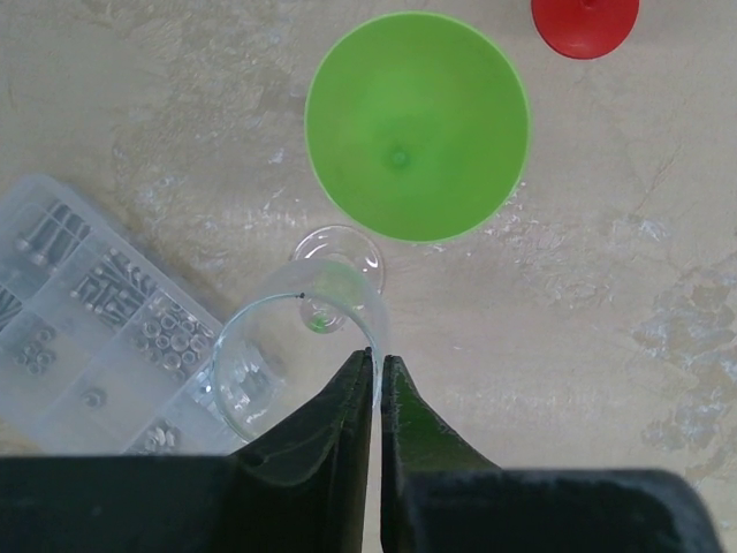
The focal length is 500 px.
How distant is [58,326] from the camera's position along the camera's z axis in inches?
13.81

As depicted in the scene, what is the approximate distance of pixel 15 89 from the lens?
0.337 meters

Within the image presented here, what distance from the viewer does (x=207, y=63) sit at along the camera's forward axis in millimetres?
334

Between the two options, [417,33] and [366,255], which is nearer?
[417,33]

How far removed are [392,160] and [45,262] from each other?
0.239m

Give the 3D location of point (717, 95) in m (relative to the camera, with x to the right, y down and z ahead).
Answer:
(0.250, -0.130, 0.333)

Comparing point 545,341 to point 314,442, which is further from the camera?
point 545,341

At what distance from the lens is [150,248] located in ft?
1.153

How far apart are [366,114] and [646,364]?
28.4 centimetres

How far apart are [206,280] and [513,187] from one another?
0.243m

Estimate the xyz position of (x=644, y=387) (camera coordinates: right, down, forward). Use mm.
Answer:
(213, 86, 364)

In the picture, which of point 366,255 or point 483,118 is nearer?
point 483,118

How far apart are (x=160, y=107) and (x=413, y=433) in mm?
324

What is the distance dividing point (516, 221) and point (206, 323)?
0.221m

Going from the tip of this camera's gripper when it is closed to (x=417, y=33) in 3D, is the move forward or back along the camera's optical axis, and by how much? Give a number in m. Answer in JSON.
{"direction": "forward", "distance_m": 0.035}

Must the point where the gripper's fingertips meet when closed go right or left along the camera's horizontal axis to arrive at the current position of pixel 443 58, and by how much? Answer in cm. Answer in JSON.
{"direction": "right", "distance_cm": 2.8}

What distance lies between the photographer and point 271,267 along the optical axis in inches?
13.88

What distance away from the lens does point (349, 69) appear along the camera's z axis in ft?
0.634

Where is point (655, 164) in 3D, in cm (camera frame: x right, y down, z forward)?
(20.7, -8.1, 34.0)

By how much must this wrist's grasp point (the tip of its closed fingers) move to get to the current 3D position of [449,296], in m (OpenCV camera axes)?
(0.056, -0.011, 0.206)

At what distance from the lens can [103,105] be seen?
0.338 metres

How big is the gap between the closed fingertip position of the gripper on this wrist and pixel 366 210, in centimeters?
7.4

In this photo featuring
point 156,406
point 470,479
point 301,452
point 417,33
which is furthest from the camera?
point 156,406

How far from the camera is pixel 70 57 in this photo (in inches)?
13.16

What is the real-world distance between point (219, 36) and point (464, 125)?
19.6 cm

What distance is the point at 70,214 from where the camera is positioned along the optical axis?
0.315 m

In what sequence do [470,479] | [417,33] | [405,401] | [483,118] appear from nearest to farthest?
[470,479], [405,401], [417,33], [483,118]
